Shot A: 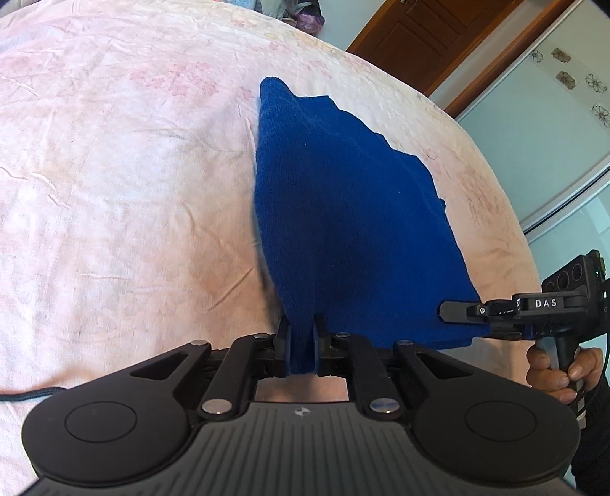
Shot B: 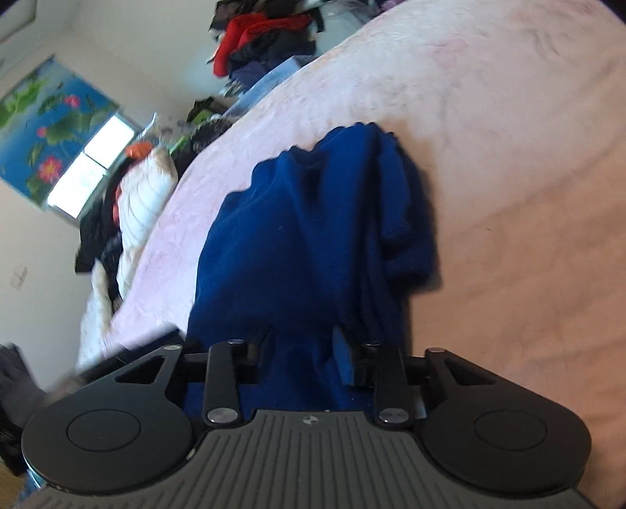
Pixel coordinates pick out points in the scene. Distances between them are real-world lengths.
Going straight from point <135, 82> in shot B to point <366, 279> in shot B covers 319.5 cm.
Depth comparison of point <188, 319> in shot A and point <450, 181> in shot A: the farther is point <450, 181> in shot A.
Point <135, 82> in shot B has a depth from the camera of 210.7 cm.
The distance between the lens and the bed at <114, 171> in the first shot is 15.0 cm.
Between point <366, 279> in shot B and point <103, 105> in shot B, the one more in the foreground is point <366, 279> in shot B.
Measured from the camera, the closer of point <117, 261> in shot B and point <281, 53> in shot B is point <117, 261> in shot B.
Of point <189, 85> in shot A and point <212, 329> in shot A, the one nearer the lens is point <212, 329> in shot A.
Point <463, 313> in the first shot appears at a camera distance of 21.5 cm.
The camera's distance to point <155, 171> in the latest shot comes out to 79.7 cm.
